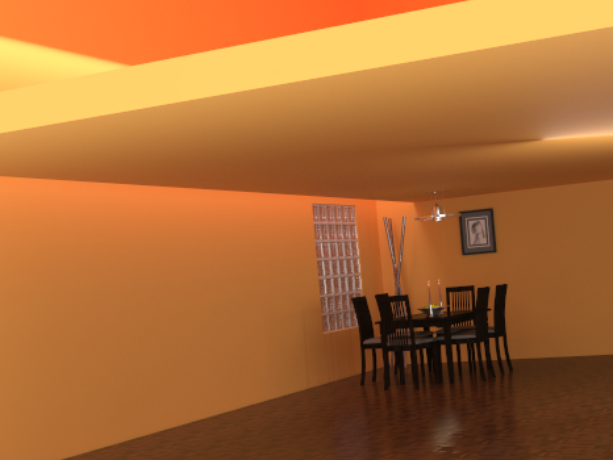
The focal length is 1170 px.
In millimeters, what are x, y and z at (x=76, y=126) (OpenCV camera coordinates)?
(-947, -425, 4799)

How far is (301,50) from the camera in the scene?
13.8 feet

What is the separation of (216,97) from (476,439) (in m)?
3.15

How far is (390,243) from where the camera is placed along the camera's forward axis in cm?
1222

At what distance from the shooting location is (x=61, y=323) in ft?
24.3

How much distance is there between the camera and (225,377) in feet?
30.4

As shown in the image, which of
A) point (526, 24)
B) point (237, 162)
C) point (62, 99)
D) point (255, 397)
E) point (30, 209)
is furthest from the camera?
point (255, 397)

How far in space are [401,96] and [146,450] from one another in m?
3.51

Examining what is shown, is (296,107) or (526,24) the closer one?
(526,24)

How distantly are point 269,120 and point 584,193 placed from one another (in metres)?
7.20

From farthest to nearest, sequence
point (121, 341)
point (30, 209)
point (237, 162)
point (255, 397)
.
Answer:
point (255, 397), point (121, 341), point (30, 209), point (237, 162)

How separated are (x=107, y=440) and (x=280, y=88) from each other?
4.09 m

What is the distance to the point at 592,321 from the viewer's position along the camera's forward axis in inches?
460

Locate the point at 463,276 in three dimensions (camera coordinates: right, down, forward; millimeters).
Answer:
(1634, 491, 12241)

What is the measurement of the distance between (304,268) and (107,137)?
5748 mm

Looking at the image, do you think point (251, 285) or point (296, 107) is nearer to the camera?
point (296, 107)

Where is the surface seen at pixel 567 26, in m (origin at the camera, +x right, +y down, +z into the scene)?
(0.83, -0.65, 3.81)

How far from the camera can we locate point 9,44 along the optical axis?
722 centimetres

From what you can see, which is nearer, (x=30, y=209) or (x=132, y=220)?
(x=30, y=209)

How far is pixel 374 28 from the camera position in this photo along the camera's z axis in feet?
13.4

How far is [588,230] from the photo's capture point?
1171 cm

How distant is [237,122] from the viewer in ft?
16.8

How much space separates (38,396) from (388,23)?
4007 mm
